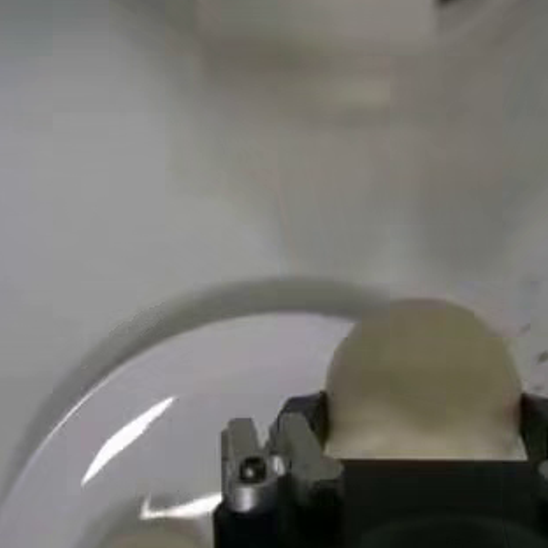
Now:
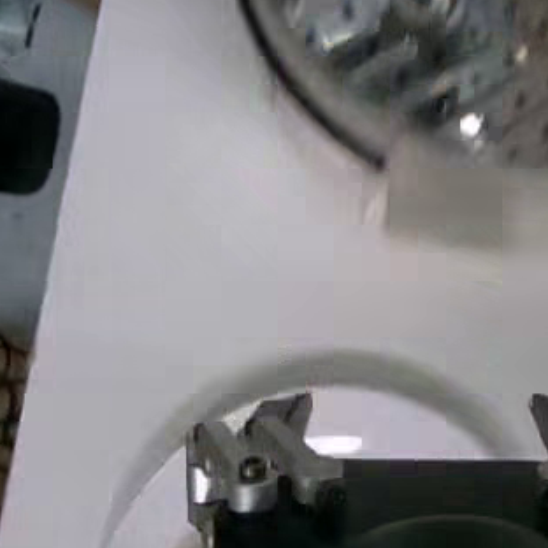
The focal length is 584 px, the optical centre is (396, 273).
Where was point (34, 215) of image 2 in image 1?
out of view
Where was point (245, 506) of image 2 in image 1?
on the gripper
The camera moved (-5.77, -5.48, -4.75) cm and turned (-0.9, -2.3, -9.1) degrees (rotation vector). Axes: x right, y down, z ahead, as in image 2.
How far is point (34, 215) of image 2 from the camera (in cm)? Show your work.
Match in image 1: out of view, so can't triangulate
Depth by eye ≈ 88.8 cm
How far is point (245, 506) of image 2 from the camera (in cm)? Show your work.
Match in image 1: it moves with the camera, so can't triangulate
Depth by eye ≈ 14.2 cm
